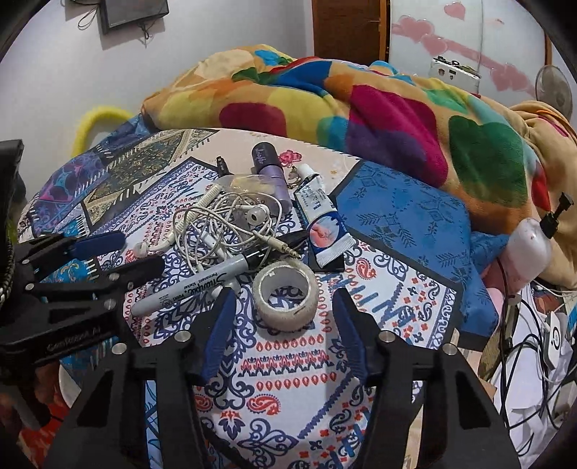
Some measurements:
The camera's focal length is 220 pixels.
Q: Using a depth slice that isolates whichever of the tape roll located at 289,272 and the purple bottle located at 265,157 is nearer, would the slice exclude the purple bottle located at 265,157?
A: yes
Q: Would the tape roll need a longer hook than the purple bottle located at 265,157 to pull it in to the camera?
A: no
